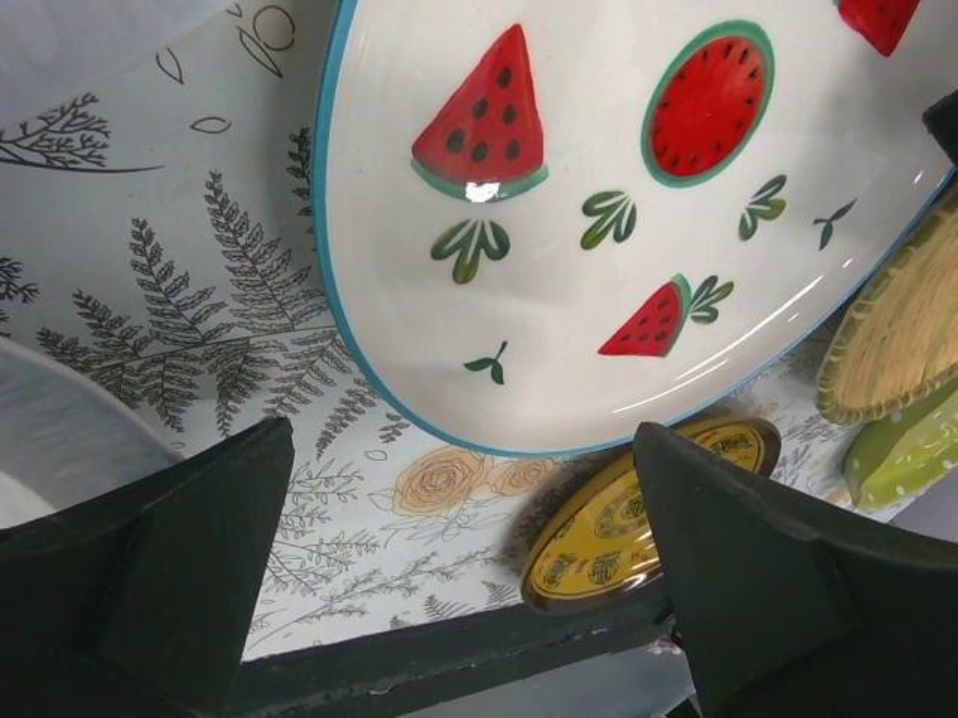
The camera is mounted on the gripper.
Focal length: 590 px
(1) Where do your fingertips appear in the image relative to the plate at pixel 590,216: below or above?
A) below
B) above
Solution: A) below
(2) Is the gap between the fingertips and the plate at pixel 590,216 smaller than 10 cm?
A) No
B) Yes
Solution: B) Yes
